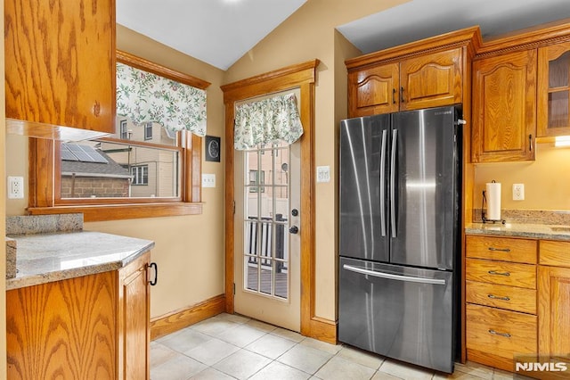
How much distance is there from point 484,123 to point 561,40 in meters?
0.65

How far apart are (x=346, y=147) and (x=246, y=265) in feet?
4.82

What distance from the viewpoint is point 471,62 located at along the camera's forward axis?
2.38 meters

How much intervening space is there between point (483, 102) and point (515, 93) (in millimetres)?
195

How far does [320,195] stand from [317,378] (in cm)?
129

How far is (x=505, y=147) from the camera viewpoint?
2309 millimetres

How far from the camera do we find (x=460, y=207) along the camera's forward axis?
7.20 ft

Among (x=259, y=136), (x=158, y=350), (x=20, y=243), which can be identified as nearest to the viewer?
(x=20, y=243)

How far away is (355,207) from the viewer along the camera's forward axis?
2418mm

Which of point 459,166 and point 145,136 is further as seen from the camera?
point 145,136

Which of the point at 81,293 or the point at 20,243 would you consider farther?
the point at 20,243

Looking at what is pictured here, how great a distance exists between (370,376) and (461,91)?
1.99 m

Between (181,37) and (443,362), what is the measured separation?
3082mm

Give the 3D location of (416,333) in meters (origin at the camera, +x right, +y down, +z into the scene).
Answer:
(0.88, 0.96, 2.16)

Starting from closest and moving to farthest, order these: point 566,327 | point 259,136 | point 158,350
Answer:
point 566,327, point 158,350, point 259,136

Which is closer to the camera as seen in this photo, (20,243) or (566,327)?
(20,243)

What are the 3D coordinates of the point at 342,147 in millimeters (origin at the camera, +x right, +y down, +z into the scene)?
(442, -326, 2482)

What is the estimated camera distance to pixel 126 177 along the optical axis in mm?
2516

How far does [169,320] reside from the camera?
8.84 ft

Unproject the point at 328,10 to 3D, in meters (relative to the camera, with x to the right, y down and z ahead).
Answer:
(0.34, -1.42, 2.56)

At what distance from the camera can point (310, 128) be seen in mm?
2627

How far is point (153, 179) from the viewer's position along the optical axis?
2729 mm

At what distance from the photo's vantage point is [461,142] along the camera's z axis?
2213 mm
